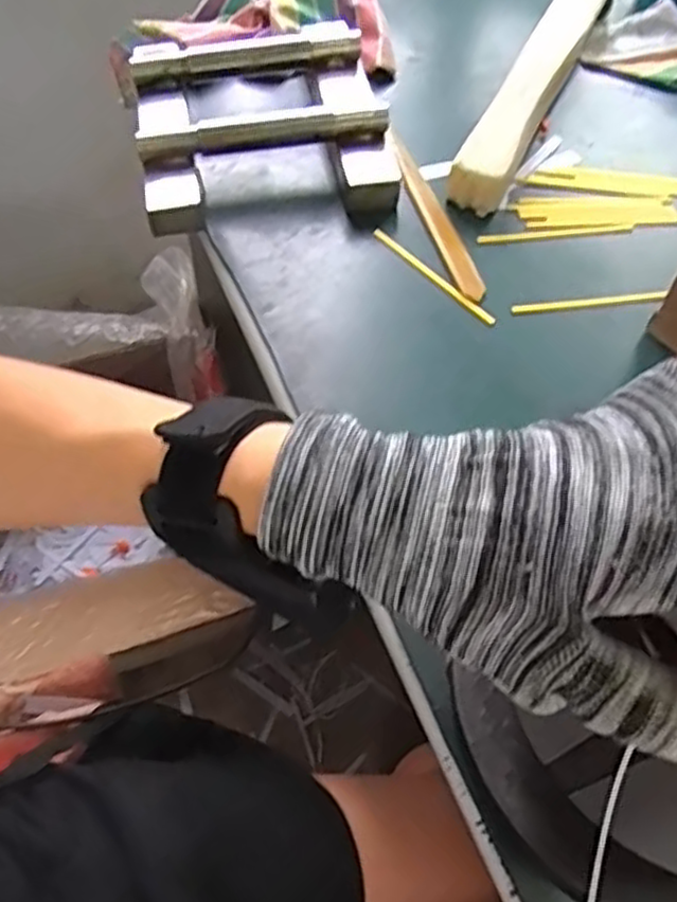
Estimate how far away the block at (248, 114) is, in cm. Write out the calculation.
Endpoints: (135, 128), (389, 128)
Actual span ≈ 19.2 cm
Apparent span = 389 − 135 = 254 px
Focal length ≈ 750 px
Depth = focal length × actual span ÷ apparent span = 750 × 19.2 ÷ 254 = 56.7 cm
